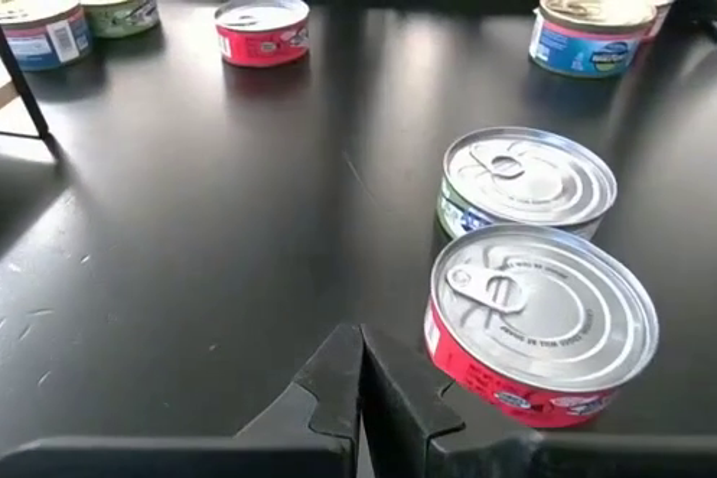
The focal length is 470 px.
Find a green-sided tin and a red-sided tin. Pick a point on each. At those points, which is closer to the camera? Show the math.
Green-sided tin: pixel (527, 179), depth ~ 24.0 cm
Red-sided tin: pixel (541, 325), depth ~ 17.8 cm
Depths: 17.8 < 24.0
Answer: red-sided tin
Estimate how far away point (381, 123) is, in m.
0.339
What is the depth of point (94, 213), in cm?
27.9
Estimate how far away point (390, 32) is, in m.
0.452
